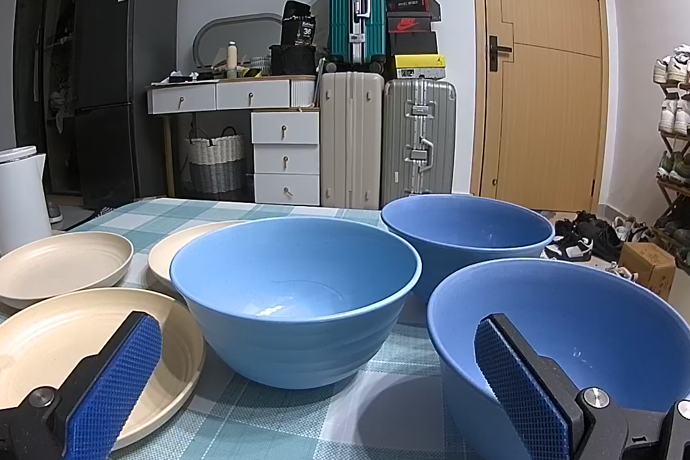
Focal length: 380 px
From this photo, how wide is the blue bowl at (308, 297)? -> about 13.5cm
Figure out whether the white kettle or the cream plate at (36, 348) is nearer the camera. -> the cream plate
